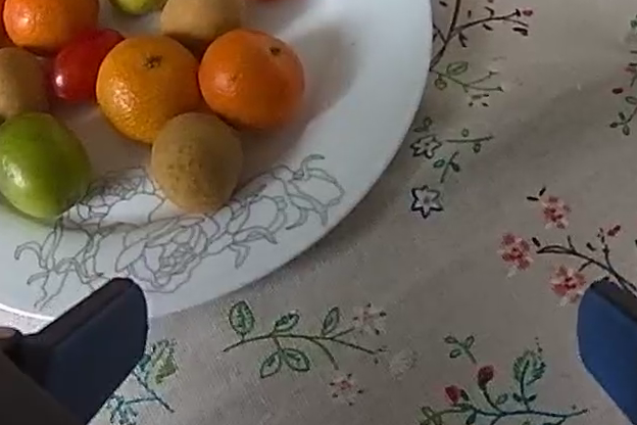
Seen from the wrist camera, is moving the orange at (147, 77) toward the plate at (357, 27) a move to the right or to the left? Answer: Right
Does the orange at (147, 77) have a width smaller than 2 inches? Write 1 for yes and 0 for no. Answer: 1
